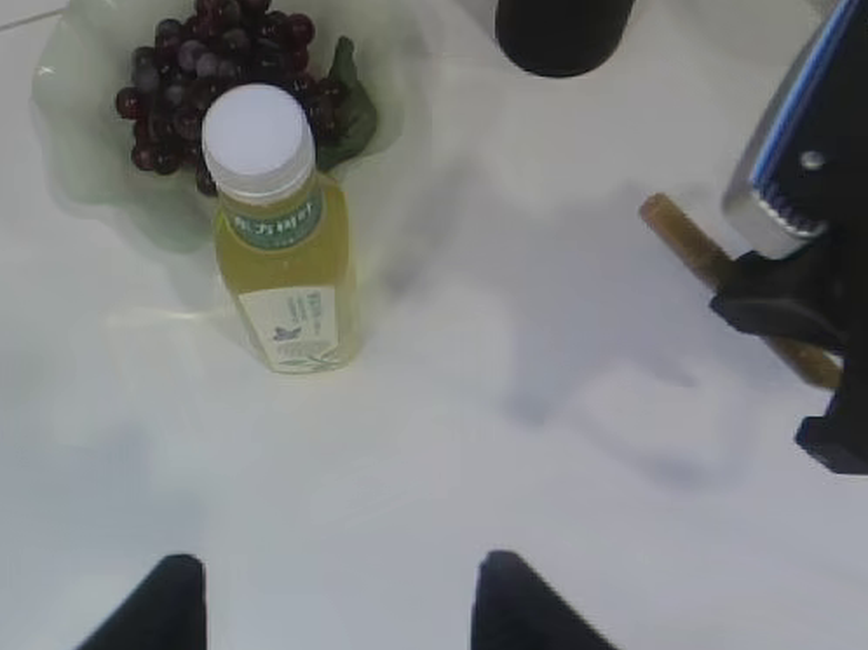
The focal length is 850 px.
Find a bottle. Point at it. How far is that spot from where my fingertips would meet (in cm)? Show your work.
Where the fingertips would meet: at (337, 612), depth ≈ 12.0 cm
Bottle: at (283, 244), depth ≈ 35.6 cm
Forward = object depth - fingertip depth = 35.6 - 12.0 = 23.6 cm
Right of the fingertips ≈ -1.8 cm
Down from the fingertips ≈ -9.1 cm
Straight-line distance = √(forward² + right² + down²) = √(23.6² + (-1.8)² + (-9.1)²) = 25.4 cm
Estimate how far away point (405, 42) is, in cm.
55.8
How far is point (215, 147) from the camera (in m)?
0.310
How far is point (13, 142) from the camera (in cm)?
56.1
